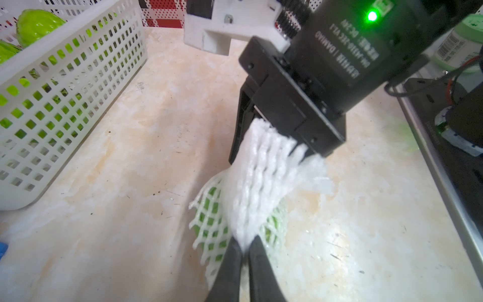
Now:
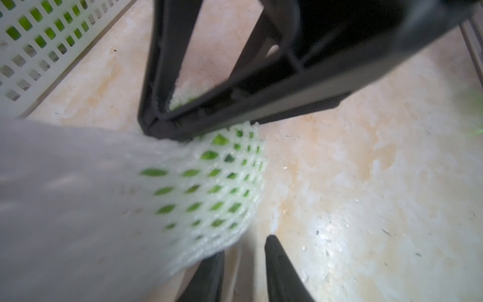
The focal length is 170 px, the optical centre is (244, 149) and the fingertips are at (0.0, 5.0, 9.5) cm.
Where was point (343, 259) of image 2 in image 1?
[299, 286]
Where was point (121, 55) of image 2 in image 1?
[114, 135]
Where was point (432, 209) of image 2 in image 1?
[371, 229]
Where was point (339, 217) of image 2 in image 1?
[294, 249]
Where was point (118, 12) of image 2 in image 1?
[112, 100]
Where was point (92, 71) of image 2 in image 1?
[91, 152]
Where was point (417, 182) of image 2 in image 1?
[357, 207]
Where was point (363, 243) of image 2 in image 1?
[315, 269]
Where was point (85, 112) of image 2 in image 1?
[85, 188]
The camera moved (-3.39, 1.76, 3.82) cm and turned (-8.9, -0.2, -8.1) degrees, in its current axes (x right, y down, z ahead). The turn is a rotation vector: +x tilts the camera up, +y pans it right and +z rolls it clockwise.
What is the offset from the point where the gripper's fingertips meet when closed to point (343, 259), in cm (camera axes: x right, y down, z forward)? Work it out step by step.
Match in image 1: (299, 286)
Lens distortion: small
Without the rotation = (299, 286) rotated by (8.9, 0.2, 8.1) degrees = (278, 253)
Parallax in x = 278 - 343 = -65 px
Pixels from centre = 278 - 244 = 34 px
Depth = (focal length * move right - pixels from centre * move ahead) / parallax = (170 * (-3.39) - 34 * 3.82) / (-65) = (-576.3 - 129.88) / (-65) = -706.18 / (-65) = 10.9 cm
Right of the camera ~ 6.4 cm
Down from the camera ~ 6.7 cm
From the fingertips = (right, down, depth) - fingertips = (6.4, 6.7, 10.9) - (0.0, 5.0, 9.5) = (6.4, 1.7, 1.4) cm
Is that point where the fingertips would close? no
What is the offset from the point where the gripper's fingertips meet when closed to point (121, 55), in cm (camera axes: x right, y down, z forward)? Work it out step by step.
Match in image 1: (114, 135)
Lens distortion: small, but non-square pixels can throw off triangulation
Depth ~ 17.9 cm
Right of the camera ~ -13.0 cm
Down from the camera ~ -9.2 cm
From the fingertips = (right, down, depth) - fingertips = (-13.0, -9.2, 17.9) - (0.0, 5.0, 9.5) = (-13.0, -14.2, 8.4) cm
Is that point where the fingertips would close? no
